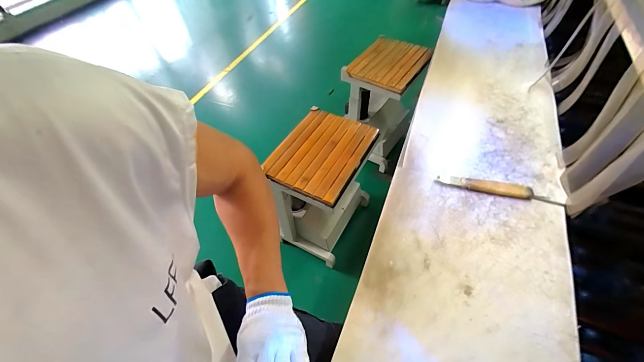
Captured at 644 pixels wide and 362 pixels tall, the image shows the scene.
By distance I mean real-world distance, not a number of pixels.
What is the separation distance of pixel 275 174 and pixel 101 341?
760 mm

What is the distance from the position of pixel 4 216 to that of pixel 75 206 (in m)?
0.036

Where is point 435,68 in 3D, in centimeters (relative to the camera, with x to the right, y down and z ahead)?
(31.8, -31.6, 81.4)

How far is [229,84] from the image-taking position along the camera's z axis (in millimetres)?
2211

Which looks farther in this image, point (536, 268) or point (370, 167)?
point (370, 167)

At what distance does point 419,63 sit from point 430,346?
1.214 meters

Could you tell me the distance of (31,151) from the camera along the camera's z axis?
0.603 feet

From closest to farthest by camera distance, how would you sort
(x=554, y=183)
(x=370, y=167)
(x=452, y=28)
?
(x=554, y=183), (x=452, y=28), (x=370, y=167)

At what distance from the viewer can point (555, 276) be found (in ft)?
1.451

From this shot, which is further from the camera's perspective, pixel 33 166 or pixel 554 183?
pixel 554 183

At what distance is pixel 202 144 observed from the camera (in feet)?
1.223

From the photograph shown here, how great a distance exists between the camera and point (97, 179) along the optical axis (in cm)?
22.0

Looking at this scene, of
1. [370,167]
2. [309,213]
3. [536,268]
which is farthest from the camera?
[370,167]

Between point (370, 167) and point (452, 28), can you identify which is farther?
point (370, 167)

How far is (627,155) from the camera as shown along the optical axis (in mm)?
411

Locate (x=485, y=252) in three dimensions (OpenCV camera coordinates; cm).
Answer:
(26.8, 11.6, 47.4)

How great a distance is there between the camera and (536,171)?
1.880ft

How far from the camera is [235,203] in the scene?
45.8 cm

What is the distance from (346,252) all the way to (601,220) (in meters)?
0.868

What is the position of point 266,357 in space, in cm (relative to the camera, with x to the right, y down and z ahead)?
(-6.7, 21.4, 35.1)

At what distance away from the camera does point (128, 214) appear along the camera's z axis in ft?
0.818

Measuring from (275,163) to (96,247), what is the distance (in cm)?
80.4

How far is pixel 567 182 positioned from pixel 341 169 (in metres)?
0.571
